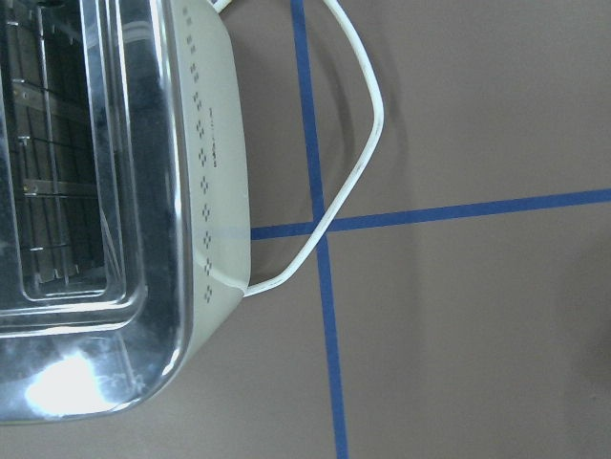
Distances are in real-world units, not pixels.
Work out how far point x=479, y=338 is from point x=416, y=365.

5.6 cm.

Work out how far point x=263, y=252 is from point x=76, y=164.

16.2 cm.

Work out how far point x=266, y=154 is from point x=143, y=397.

22.1 cm.

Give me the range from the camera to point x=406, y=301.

36.4 cm.

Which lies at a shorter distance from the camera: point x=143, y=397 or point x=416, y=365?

Point x=143, y=397.

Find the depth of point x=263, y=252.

36.7 cm.

